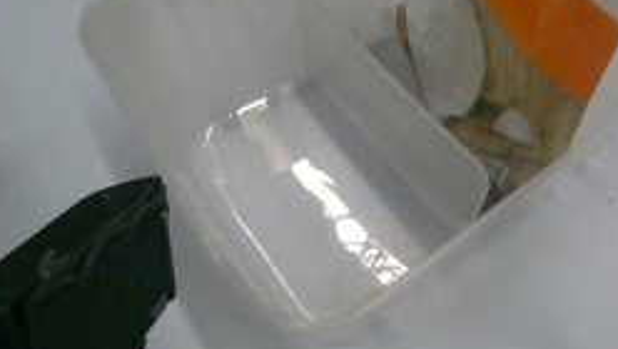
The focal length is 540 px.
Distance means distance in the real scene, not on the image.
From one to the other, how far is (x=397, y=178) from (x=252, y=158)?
0.235ft

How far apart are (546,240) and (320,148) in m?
0.116

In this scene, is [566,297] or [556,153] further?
[566,297]

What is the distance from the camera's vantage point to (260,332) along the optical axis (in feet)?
0.751

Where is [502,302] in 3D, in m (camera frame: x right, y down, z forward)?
(0.082, 0.055, 0.222)

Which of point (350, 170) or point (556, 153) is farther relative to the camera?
point (350, 170)

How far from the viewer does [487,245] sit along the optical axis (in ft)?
0.772

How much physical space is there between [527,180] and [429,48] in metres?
0.070

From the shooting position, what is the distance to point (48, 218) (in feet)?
0.884

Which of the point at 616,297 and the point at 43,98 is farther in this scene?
the point at 43,98

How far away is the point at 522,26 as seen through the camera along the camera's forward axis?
15.9 centimetres

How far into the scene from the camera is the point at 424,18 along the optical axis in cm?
24.2

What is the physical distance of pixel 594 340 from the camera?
0.209 meters

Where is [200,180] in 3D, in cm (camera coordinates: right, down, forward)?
(-5.1, 0.3, 26.9)

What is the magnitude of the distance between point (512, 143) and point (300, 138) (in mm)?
107

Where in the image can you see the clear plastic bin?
[223,56]

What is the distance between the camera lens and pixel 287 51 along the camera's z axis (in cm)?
27.5

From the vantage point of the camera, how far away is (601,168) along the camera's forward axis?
248 millimetres
